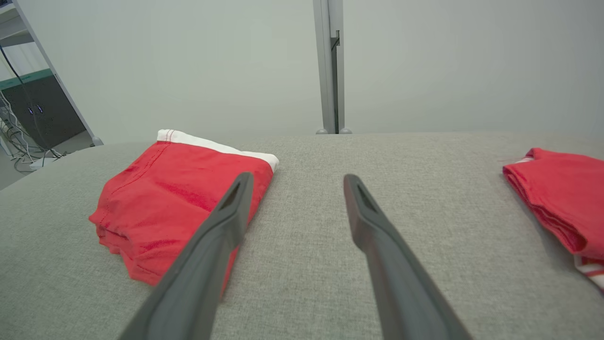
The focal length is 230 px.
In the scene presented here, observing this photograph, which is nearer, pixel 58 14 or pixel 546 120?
pixel 546 120

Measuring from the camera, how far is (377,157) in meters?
0.306

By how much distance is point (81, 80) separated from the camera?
803 mm

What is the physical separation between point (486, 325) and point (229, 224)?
0.167 meters

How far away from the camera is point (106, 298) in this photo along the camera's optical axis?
0.591 feet

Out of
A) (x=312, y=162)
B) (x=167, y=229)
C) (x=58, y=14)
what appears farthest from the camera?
(x=58, y=14)

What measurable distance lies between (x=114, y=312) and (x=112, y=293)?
0.79 inches

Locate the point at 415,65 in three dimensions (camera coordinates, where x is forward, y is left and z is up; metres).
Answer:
(0.556, -0.281, 0.246)

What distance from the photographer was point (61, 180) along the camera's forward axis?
375 millimetres

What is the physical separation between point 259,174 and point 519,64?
64.4 cm

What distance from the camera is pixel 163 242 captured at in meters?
0.167

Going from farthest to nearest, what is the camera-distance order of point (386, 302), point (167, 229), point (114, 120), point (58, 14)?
point (114, 120)
point (58, 14)
point (167, 229)
point (386, 302)

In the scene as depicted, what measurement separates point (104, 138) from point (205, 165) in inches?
40.54

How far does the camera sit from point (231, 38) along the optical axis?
0.616 meters

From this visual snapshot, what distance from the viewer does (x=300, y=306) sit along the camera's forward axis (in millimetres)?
157

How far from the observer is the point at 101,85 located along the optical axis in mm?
800

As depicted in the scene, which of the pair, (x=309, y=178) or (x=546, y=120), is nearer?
(x=309, y=178)

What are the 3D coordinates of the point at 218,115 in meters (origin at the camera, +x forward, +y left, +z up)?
(0.761, 0.272, 0.168)

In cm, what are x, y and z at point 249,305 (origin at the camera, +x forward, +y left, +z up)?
(16.2, 3.6, -9.9)

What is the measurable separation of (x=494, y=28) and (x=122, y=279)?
29.65 inches

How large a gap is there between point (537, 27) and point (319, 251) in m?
0.662

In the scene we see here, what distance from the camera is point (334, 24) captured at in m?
0.549
